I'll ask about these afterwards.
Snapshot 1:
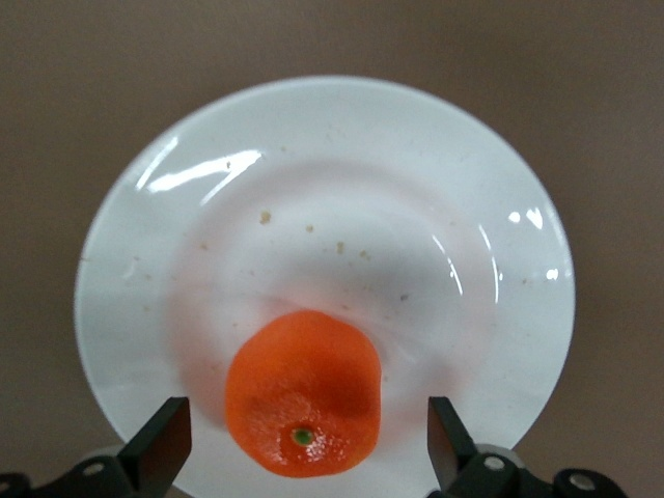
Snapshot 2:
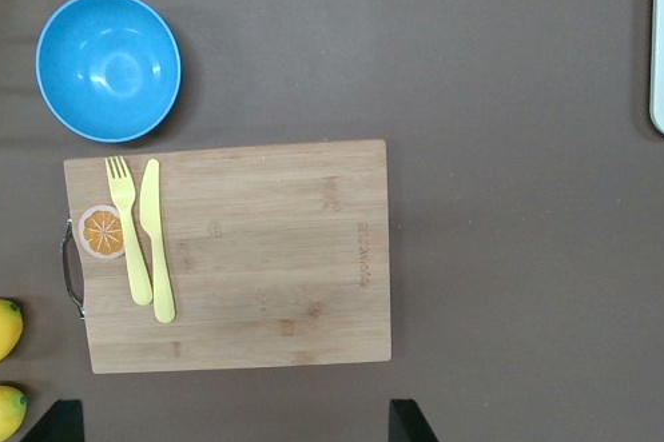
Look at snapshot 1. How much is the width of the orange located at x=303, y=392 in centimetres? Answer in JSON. {"answer_cm": 6.4}
